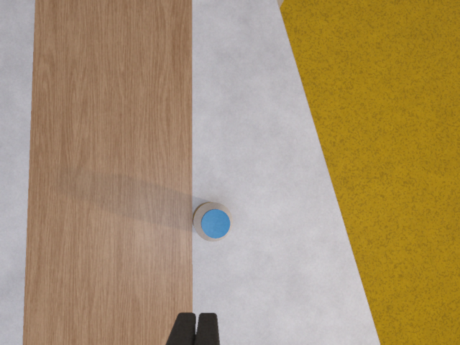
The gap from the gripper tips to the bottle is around 20.6 cm.
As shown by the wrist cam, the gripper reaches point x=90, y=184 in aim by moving up.
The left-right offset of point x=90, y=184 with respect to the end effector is 15.7 cm to the left.
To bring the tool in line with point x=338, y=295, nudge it right.
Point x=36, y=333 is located 36.0 cm from the end effector's fingertips.
